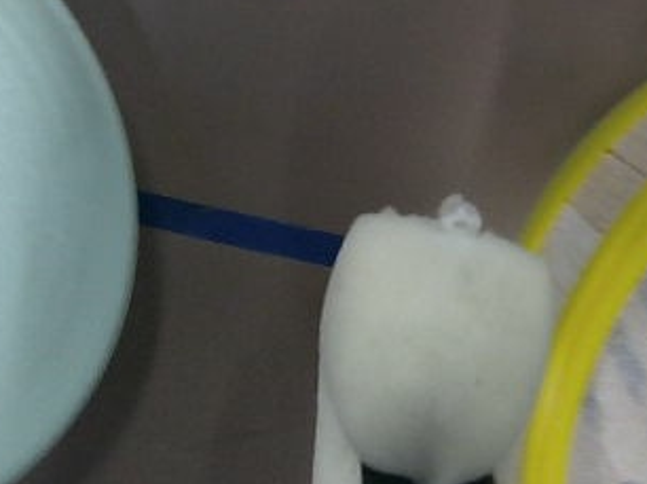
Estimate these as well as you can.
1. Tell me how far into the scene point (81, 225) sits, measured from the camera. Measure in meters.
0.268 meters
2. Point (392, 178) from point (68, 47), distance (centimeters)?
9.6 centimeters
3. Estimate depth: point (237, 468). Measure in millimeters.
306 millimeters
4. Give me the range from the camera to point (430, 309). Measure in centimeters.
15.5 centimeters
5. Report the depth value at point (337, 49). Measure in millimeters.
268 millimeters
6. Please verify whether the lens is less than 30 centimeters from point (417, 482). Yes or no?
yes
